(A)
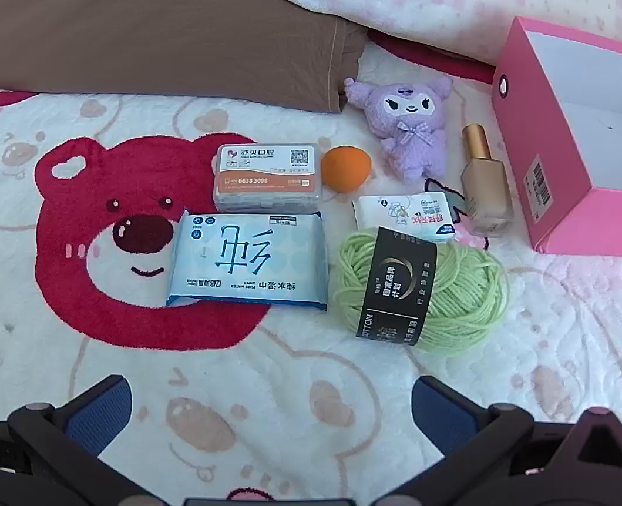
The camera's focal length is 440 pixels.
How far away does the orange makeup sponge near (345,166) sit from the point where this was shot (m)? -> 0.366
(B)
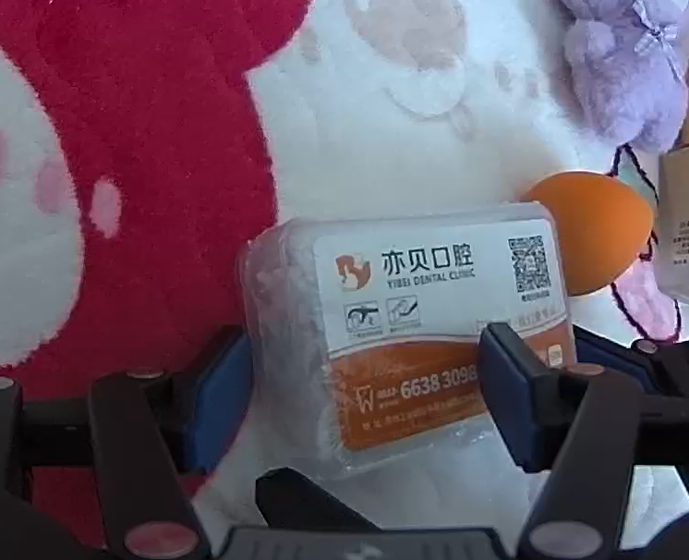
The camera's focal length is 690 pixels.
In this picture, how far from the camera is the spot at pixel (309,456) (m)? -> 0.143
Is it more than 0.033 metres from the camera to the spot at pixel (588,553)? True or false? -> true
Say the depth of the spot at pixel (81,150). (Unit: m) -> 0.146
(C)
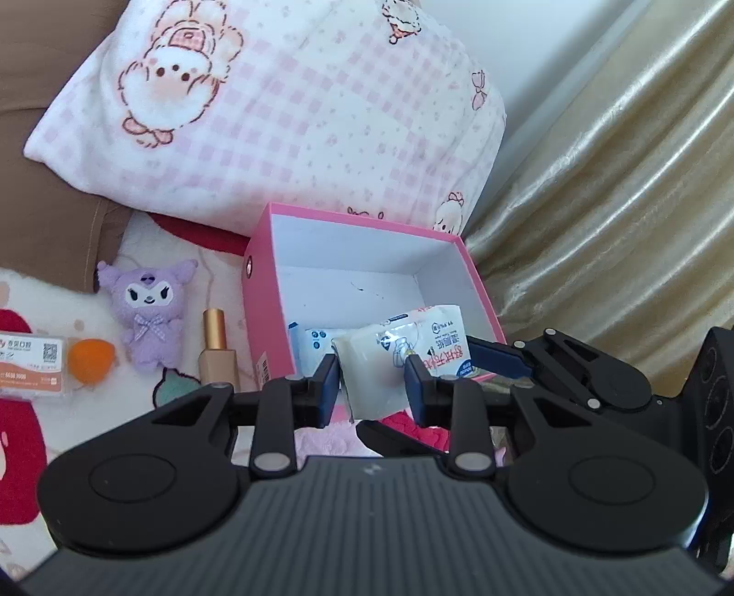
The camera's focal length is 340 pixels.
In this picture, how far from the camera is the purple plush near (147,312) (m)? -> 0.265
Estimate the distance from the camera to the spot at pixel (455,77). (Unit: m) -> 0.434
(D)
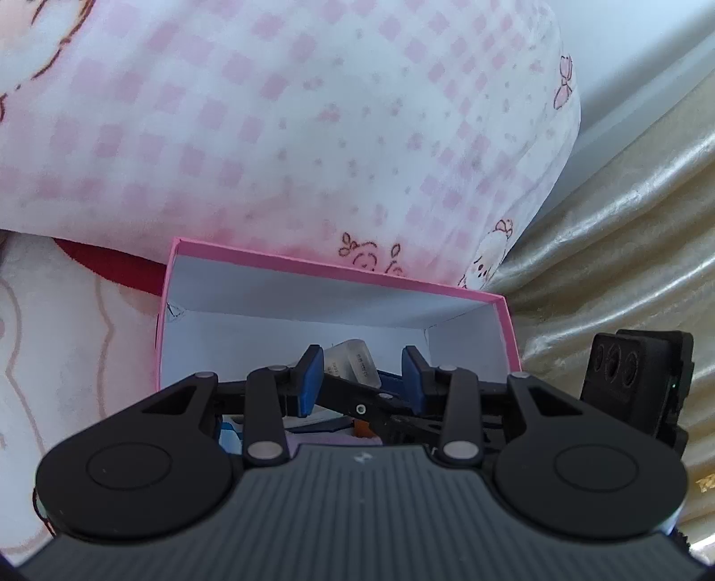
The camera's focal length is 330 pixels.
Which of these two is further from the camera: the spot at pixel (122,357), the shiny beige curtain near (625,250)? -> shiny beige curtain near (625,250)
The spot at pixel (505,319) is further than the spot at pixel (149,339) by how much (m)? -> 0.092
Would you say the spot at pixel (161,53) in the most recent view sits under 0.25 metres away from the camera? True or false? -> true
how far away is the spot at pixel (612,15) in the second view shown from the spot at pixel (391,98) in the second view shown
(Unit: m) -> 0.100
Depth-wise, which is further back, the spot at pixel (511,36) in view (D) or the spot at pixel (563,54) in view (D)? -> spot at pixel (563,54) in view (D)
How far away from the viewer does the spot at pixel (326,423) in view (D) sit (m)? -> 0.216
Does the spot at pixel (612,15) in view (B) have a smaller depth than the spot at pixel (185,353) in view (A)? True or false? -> true
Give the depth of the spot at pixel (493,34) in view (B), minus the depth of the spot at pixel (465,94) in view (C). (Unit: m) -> -0.231
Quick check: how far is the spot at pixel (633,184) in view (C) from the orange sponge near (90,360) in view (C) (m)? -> 0.850
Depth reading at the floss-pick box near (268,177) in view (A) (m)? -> 0.357
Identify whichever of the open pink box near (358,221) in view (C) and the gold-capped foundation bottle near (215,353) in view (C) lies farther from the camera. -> open pink box
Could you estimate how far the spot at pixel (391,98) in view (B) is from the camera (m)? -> 0.199
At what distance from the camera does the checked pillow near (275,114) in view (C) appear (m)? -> 0.320
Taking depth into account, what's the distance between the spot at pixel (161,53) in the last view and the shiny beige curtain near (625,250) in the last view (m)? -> 0.663
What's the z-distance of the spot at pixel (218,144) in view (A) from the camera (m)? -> 0.401
